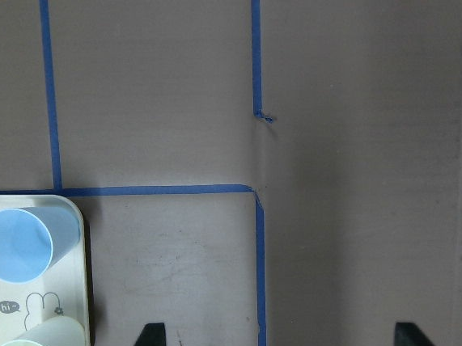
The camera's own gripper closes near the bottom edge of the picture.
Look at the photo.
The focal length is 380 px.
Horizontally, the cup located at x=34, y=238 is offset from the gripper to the left.
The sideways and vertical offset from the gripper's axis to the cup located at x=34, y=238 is 27.6cm to the left and 2.5cm down.
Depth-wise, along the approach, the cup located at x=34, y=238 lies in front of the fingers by 28.2cm.
